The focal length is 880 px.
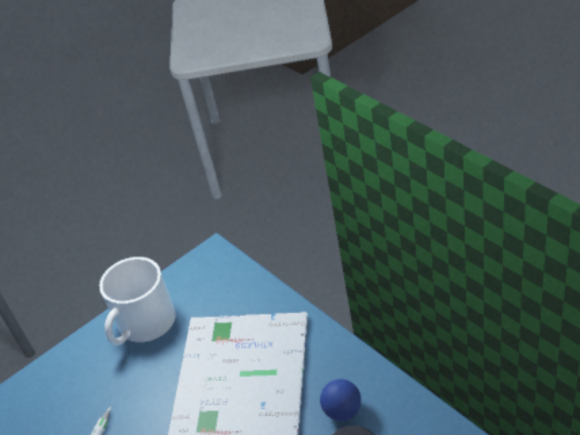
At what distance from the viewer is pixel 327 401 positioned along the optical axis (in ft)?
3.60

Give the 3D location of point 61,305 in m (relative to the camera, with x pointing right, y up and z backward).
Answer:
(-0.632, -0.245, -2.453)

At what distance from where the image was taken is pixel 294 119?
290.6 cm

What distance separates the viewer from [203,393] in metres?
1.18

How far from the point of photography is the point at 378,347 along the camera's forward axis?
1802 mm

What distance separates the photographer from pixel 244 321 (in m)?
1.26

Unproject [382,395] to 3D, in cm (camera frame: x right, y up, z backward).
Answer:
(12.1, -23.2, -114.3)

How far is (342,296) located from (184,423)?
3.940 ft

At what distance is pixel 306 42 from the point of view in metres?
2.37

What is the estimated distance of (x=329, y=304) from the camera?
7.548 ft

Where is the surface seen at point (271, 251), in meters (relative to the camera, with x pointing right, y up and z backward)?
(-0.051, -0.096, -2.478)

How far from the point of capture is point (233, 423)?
1135mm

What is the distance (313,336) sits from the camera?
48.52 inches
